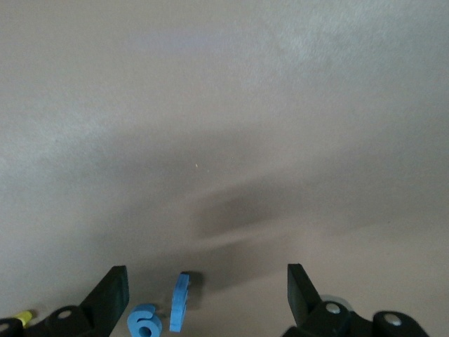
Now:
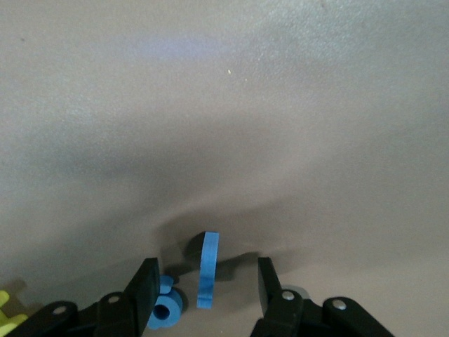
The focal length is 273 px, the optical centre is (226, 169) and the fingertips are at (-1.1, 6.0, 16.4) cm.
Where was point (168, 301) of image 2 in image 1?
[150, 325]
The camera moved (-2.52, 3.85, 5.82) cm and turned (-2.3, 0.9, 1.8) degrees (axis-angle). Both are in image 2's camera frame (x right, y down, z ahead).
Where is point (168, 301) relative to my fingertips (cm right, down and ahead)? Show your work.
Same point in image 1: (150, 325)
Lens distortion: small
With the camera's turn undone = (150, 325) rotated by (2.3, -0.9, -1.8) degrees = (152, 314)
Disparity in x = 152 - 168 = -16 px
Pixels from centre = 152 - 226 = -74 px
Depth = (focal length · move right - pixels from centre · move ahead) / disparity = (273 · (-2.52) - (-74) · 5.82) / (-16) = (-687.96 - (-430.68)) / (-16) = -257.28 / (-16) = 16.1 cm
Right of the camera = (x - centre x) · depth / focal length = (168 - 226) · 16.1 / 273 = -3.4 cm
Down from the camera = (y - centre y) · depth / focal length = (301 - 169) · 16.1 / 273 = 7.8 cm
From the fingertips = (right, down, depth) - fingertips = (-3.4, 7.8, 16.1) - (-1.1, 6.0, 16.4) = (-2.3, 1.8, -0.3) cm
Is that point where the fingertips would close? no
